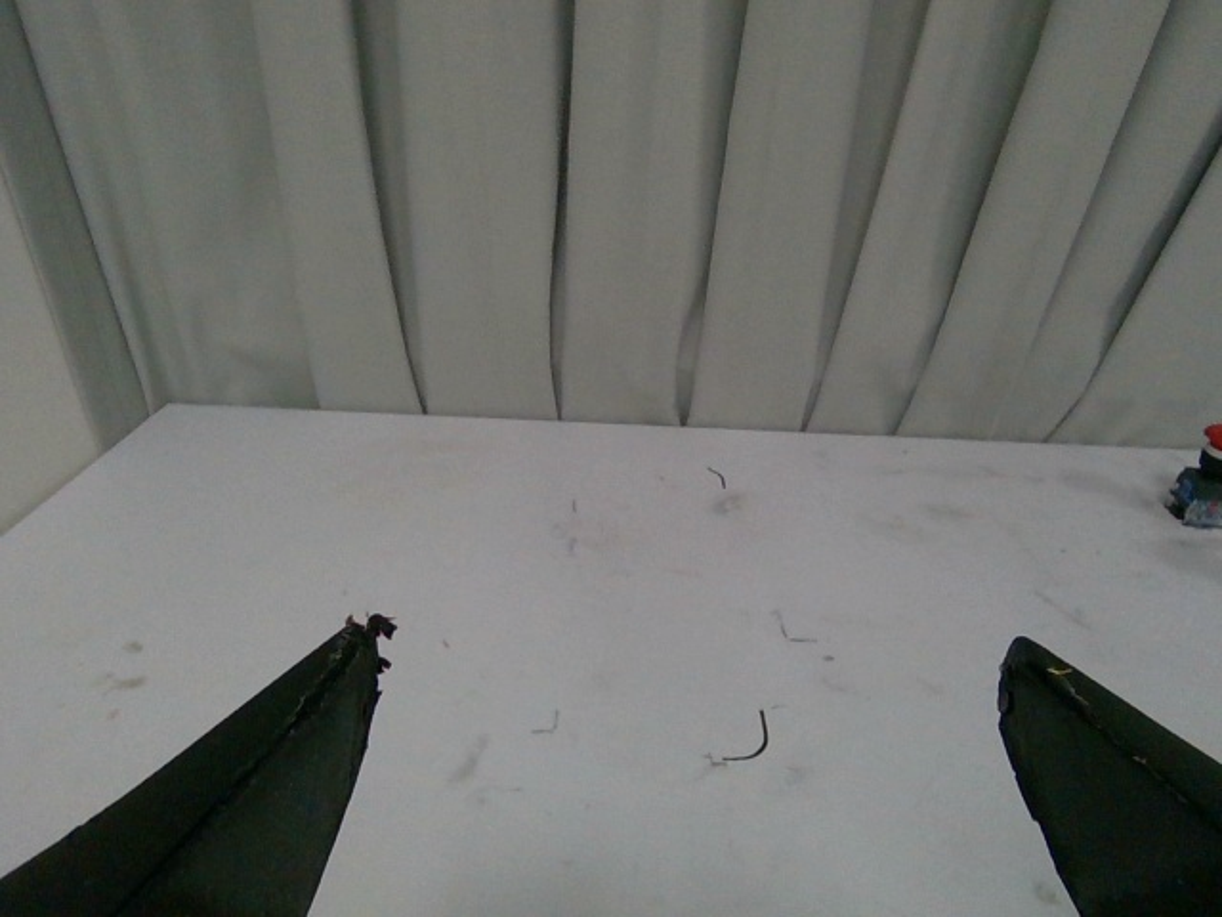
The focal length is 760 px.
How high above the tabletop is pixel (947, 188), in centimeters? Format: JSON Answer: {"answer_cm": 22.6}
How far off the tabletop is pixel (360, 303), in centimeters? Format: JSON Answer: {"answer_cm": 11.6}
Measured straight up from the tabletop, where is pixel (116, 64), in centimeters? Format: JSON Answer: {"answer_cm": 28.8}
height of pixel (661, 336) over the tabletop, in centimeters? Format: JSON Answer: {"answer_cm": 9.5}
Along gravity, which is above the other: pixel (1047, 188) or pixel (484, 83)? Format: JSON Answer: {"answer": "pixel (484, 83)"}
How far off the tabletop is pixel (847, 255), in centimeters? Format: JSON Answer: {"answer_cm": 17.1}
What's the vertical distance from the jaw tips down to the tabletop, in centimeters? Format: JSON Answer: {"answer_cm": 25.7}
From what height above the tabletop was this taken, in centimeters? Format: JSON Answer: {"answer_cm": 32.7}
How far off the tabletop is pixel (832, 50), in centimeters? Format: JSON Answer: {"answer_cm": 31.3}
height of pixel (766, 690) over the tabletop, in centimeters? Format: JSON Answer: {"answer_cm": 0.0}
